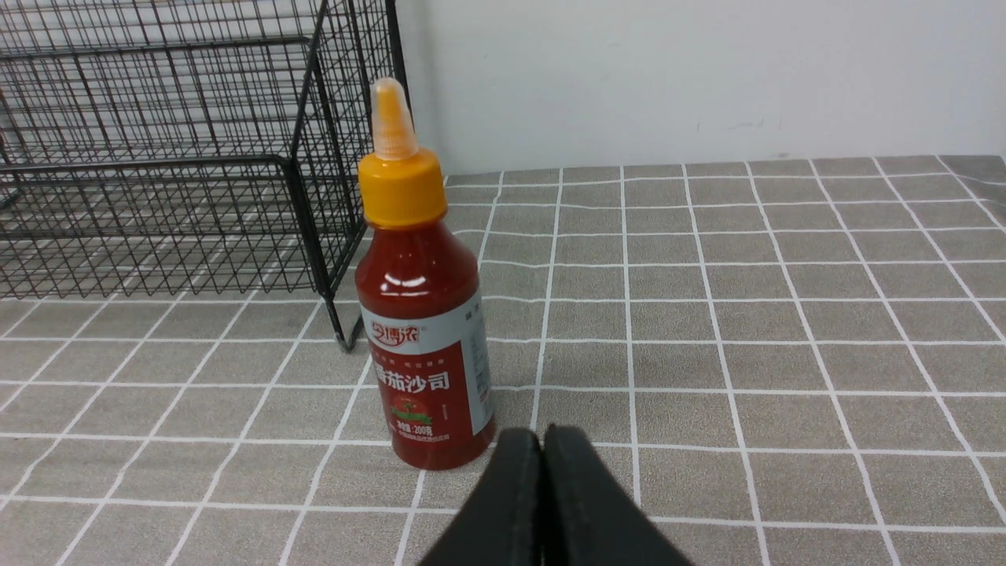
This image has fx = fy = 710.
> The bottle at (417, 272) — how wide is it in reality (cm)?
5 centimetres
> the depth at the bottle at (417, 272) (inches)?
11 inches
